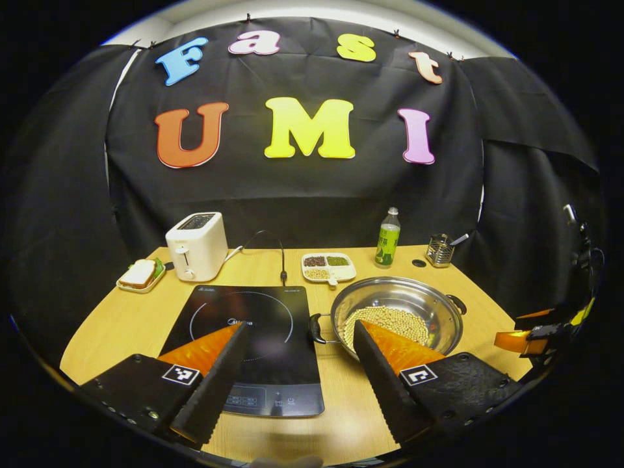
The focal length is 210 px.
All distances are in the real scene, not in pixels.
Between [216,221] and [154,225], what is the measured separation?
39.1cm

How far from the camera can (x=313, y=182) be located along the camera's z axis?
75.2 centimetres

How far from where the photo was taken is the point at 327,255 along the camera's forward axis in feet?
2.20

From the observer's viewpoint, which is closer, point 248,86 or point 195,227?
point 195,227

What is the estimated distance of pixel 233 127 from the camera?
63.1 centimetres

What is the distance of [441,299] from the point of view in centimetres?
36.5

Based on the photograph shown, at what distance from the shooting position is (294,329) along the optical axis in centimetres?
33.4

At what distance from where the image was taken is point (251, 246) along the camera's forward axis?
2.588ft

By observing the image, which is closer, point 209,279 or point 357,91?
point 209,279

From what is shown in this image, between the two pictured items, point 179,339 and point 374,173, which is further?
point 374,173

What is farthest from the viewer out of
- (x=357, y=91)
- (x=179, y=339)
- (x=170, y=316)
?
(x=357, y=91)

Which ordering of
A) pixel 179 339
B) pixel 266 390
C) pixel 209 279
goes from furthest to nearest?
pixel 209 279, pixel 179 339, pixel 266 390

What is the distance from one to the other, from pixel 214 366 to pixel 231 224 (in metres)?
0.74

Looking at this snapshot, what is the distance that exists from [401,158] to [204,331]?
0.91 metres

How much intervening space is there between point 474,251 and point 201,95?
1440 mm

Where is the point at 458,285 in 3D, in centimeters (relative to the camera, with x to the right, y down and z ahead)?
(45.2, 17.7, 50.6)

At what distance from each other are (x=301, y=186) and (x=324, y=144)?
203 mm

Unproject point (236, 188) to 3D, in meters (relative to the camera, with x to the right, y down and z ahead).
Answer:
(-0.275, -0.190, 0.714)

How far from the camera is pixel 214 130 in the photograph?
61.9 cm

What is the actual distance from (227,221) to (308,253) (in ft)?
1.12

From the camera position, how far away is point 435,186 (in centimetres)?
80.8

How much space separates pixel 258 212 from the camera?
760mm

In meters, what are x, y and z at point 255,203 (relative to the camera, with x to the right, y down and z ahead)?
(-0.211, -0.128, 0.746)
